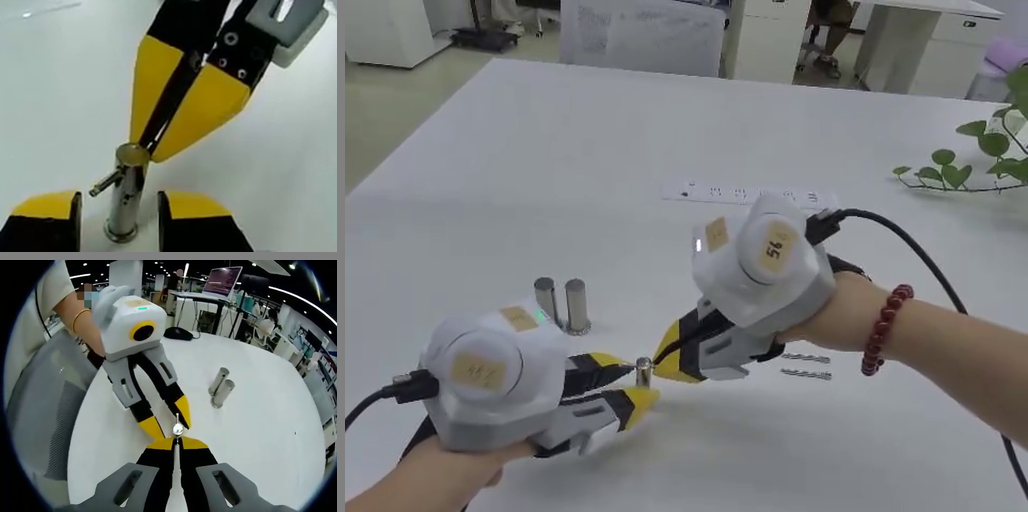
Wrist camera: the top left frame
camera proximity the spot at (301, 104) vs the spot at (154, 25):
The spot at (154, 25)
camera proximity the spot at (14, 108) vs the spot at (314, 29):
The spot at (314, 29)
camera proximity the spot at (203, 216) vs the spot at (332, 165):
The spot at (203, 216)
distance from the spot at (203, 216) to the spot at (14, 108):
184 millimeters
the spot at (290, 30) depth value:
98 millimeters
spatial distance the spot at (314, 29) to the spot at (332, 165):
164 millimeters
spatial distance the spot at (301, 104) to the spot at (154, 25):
241 millimeters
